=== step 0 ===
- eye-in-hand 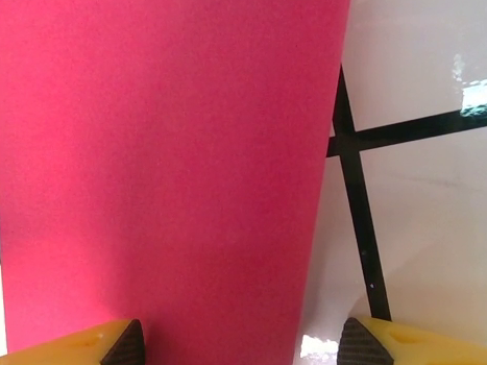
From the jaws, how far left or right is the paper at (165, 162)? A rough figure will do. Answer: Close to 0.02 metres to the left.
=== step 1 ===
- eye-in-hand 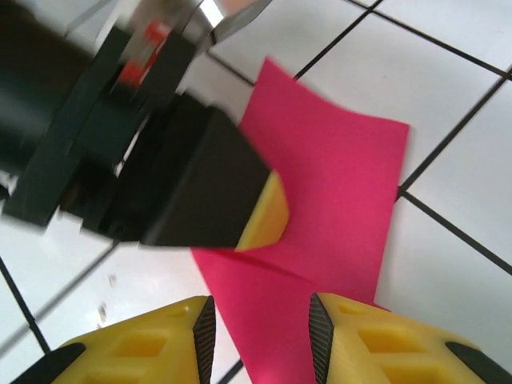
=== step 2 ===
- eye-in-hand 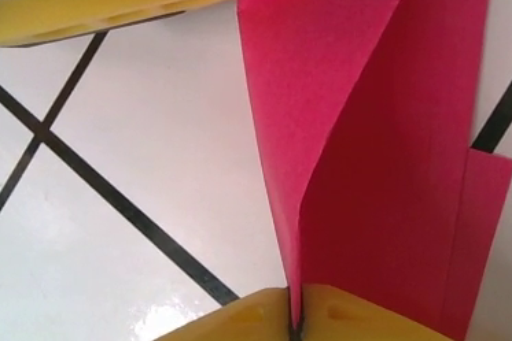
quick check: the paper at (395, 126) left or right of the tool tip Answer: The answer is right.
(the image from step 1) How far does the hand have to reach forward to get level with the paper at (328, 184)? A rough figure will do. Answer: Approximately 0.10 metres.
